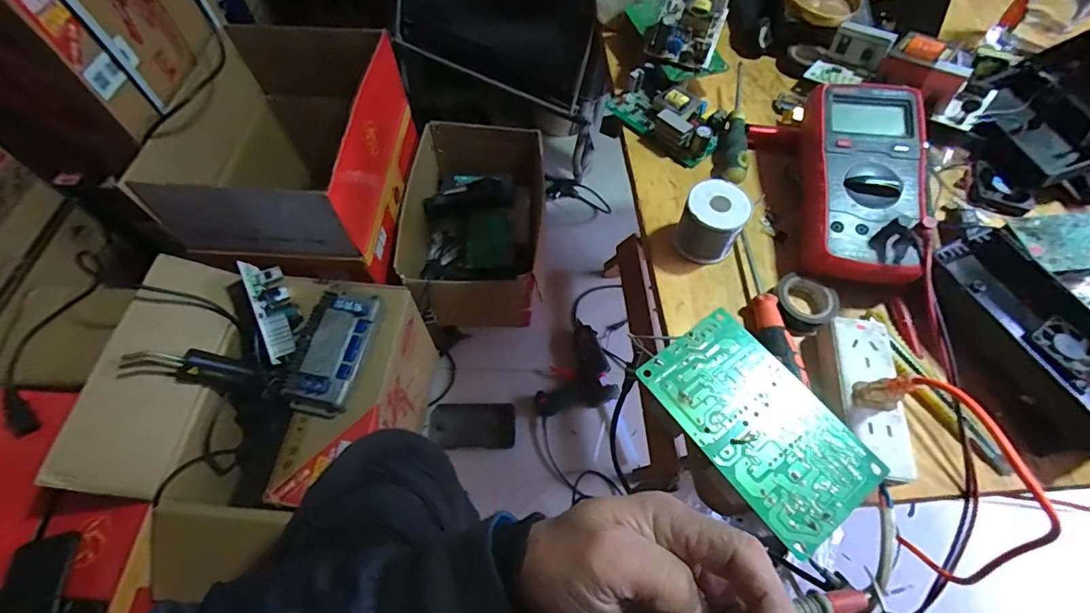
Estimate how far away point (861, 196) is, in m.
0.39
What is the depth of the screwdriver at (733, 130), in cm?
48.9
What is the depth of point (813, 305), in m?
0.39
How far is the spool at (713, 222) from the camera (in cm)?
41.6
